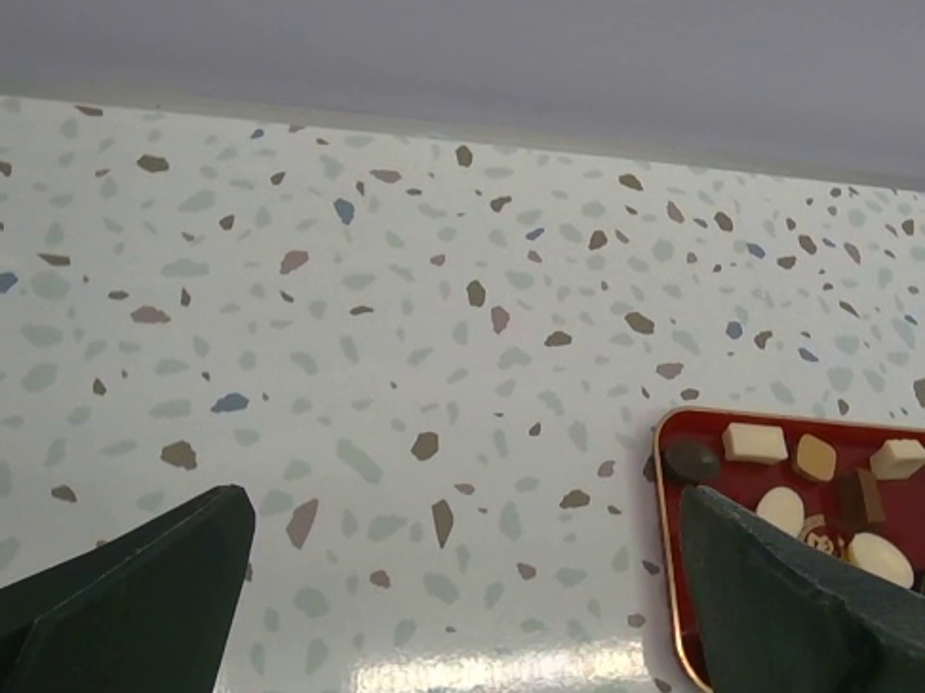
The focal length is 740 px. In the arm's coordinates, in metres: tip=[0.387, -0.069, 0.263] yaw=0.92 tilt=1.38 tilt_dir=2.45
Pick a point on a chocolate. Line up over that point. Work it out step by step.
Chocolate: at (691, 463)
Where the gripper would land: (372, 683)
Offset right in the image ≈ 0.174 m
Offset up in the image ≈ 0.123 m
Image right, in the arm's axes = (cos(yaw), sin(yaw)) = (cos(0.92), sin(0.92)) = (0.606, 0.796)
Image up, in the arm's axes = (-sin(yaw), cos(yaw)) = (-0.796, 0.606)
Move = offset right × image right + offset up × image up = 0.174 × (0.606, 0.796) + 0.123 × (-0.796, 0.606) = (0.008, 0.213) m
Target = tip + move = (0.387, -0.069) + (0.008, 0.213) = (0.395, 0.144) m
Distance to move = √(0.008² + 0.213²) = 0.213 m
Lined up before moving (within 0.02 m)? 0.213 ≥ 0.02, so no
